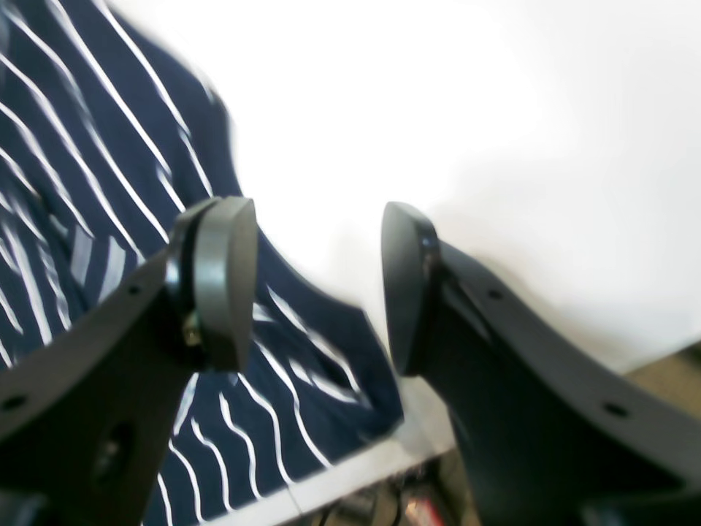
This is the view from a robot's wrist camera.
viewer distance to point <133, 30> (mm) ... 228
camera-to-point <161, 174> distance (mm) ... 234
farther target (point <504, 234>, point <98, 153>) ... point <98, 153>
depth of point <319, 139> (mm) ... 213
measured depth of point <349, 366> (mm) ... 219
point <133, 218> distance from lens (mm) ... 243
